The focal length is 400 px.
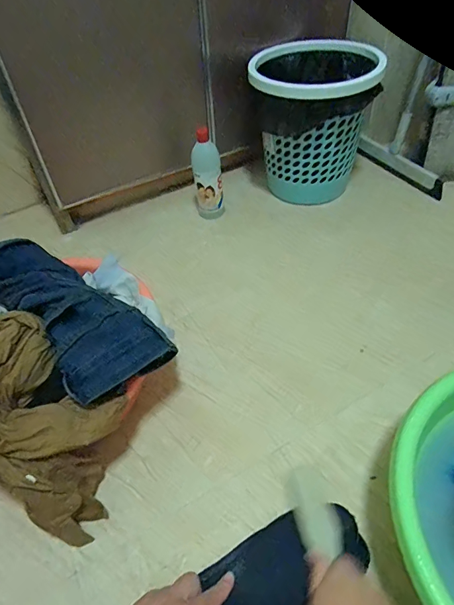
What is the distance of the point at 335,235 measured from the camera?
85.6cm

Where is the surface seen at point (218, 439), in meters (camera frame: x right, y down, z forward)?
(-0.012, 0.202, 0.593)

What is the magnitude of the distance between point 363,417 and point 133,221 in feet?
2.155

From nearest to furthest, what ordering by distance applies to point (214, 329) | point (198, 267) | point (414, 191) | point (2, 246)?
1. point (2, 246)
2. point (214, 329)
3. point (198, 267)
4. point (414, 191)

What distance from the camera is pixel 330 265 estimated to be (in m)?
0.798

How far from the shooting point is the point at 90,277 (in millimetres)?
655

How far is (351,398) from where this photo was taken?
1.997ft

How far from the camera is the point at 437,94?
2.706 feet

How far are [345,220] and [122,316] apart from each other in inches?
22.74

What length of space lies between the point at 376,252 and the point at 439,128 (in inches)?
12.73

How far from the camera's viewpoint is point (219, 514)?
1.715ft

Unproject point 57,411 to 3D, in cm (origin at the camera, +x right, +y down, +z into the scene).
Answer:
(-20.2, 13.0, 48.1)

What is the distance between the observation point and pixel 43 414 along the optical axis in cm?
47.8

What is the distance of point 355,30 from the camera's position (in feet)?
2.986

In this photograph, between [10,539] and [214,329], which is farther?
[214,329]

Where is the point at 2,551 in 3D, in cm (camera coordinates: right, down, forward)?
(-29.0, 32.1, 52.1)

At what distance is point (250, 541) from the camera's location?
493 mm

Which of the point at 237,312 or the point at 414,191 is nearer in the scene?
the point at 237,312

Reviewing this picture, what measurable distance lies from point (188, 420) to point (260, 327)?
20.7cm

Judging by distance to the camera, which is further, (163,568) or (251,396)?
(251,396)

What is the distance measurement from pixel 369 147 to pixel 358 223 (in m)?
0.289

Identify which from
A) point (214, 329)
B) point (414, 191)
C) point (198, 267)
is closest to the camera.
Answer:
point (214, 329)

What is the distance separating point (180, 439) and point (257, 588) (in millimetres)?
211
